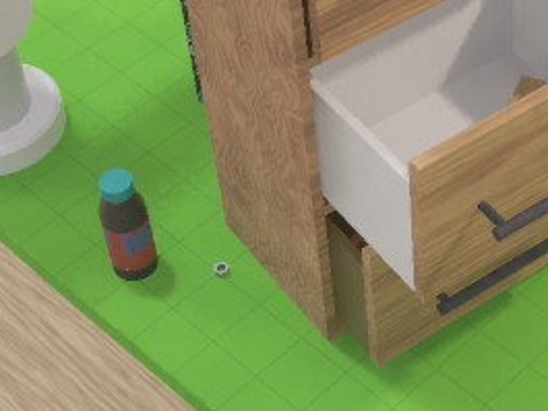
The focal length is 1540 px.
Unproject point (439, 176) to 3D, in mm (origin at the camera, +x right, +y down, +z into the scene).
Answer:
(118, -21, 1095)

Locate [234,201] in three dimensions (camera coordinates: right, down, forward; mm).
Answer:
(-36, -4, 1439)

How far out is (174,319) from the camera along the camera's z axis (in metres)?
1.430

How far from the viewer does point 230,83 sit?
1290mm

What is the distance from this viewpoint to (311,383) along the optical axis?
136.8cm

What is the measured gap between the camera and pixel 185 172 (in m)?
1.552

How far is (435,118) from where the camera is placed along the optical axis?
1318 millimetres

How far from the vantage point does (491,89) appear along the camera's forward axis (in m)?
1.335

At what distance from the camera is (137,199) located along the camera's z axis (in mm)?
1407

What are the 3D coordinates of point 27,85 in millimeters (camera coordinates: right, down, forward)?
(-249, -122, 1578)

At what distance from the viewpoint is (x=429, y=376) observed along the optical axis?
135.9 cm

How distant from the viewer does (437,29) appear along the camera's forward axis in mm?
1288
